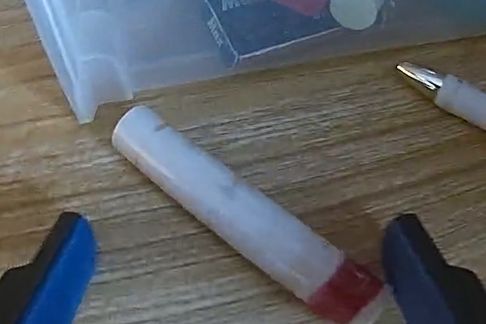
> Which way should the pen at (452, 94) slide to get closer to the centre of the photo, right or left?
Left
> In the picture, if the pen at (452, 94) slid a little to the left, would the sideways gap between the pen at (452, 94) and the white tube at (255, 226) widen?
No
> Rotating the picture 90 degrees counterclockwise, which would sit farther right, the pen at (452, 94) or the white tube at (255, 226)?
The white tube
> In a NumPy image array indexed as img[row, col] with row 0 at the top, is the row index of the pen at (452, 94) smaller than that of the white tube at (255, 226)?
Yes
